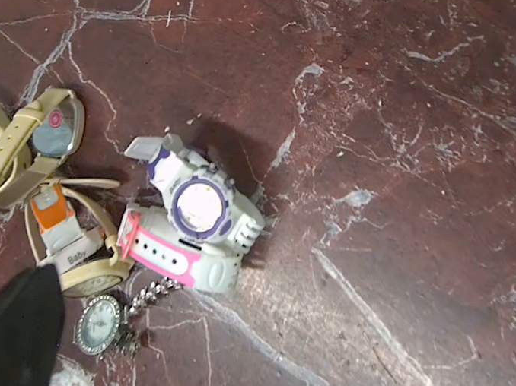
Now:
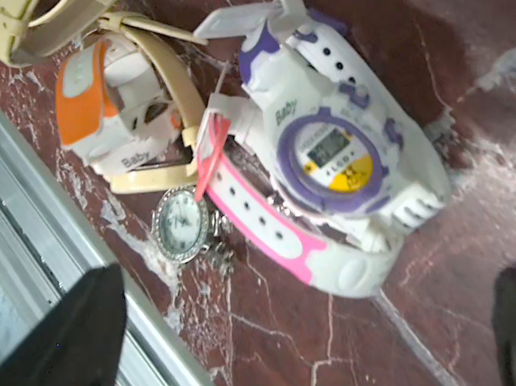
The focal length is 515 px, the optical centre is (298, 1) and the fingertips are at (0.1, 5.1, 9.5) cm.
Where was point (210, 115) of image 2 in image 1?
[128, 213]
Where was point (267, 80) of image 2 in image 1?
[164, 173]
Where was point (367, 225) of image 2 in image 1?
[222, 245]
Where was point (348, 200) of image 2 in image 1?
[210, 228]
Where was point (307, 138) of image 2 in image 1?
[187, 196]
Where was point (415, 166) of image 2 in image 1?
[243, 205]
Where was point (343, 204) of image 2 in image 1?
[208, 231]
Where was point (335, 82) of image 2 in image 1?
[199, 165]
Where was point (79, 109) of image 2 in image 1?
[51, 211]
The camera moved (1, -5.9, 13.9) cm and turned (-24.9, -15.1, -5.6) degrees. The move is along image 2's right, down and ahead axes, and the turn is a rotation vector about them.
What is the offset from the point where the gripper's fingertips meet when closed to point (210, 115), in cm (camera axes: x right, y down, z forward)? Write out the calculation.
In image 1: (128, 213)
Lens distortion: small, but non-square pixels can throw off triangulation
Depth: about 15.1 cm
Right of the camera: about -2.6 cm
Down from the camera: about 3.1 cm
Offset = (right, down, depth) - fingertips = (-2.6, 3.1, 15.1) - (0.1, 5.1, 9.5) = (-2.7, -2.0, 5.6) cm
If I closed now, would that point be between the fingertips? no
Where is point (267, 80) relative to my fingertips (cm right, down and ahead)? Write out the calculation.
In image 1: (164, 173)
Lens distortion: small, but non-square pixels can throw off triangulation
Depth: about 13.0 cm
Right of the camera = (x - centre x) * depth / focal length = (267 - 298) * 13.0 / 515 = -0.8 cm
Down from the camera = (y - centre y) * depth / focal length = (80 - 1) * 13.0 / 515 = 2.0 cm
Offset = (right, down, depth) - fingertips = (-0.8, 2.0, 13.0) - (0.1, 5.1, 9.5) = (-0.9, -3.1, 3.5) cm
If I closed now, would that point be between the fingertips? no
